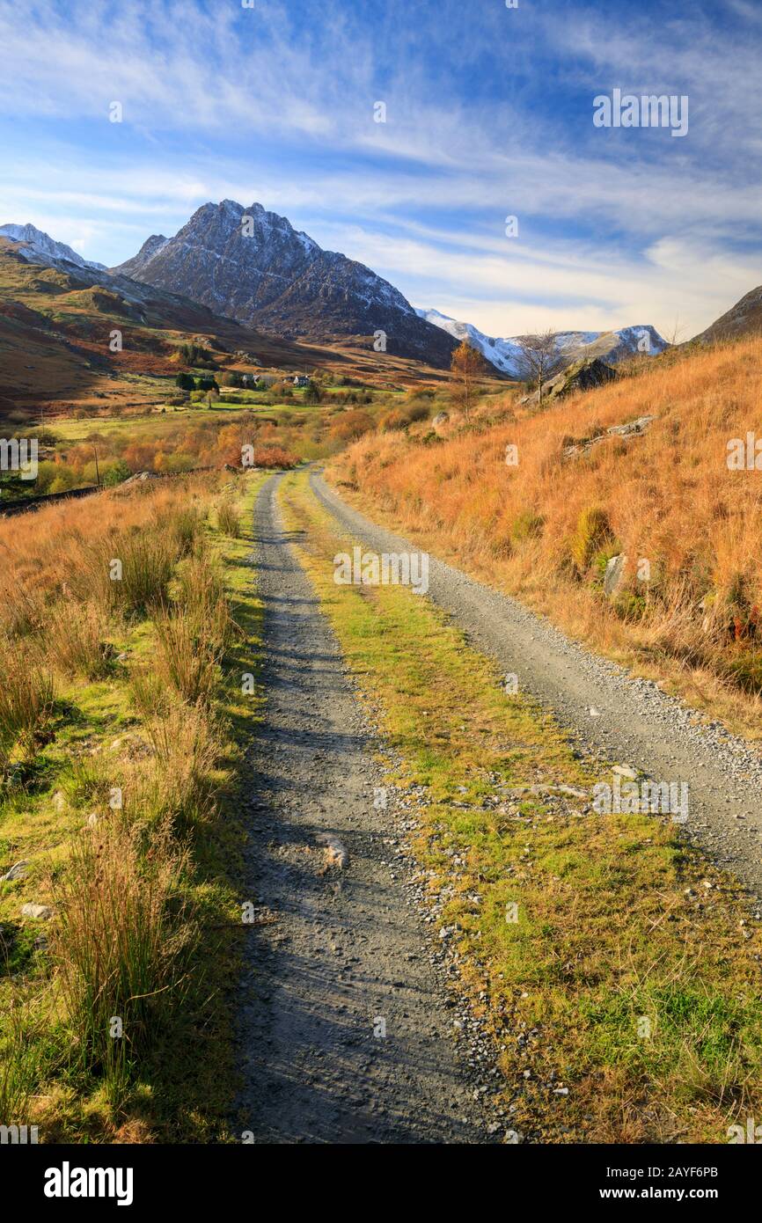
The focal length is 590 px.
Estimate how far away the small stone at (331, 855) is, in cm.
450.4
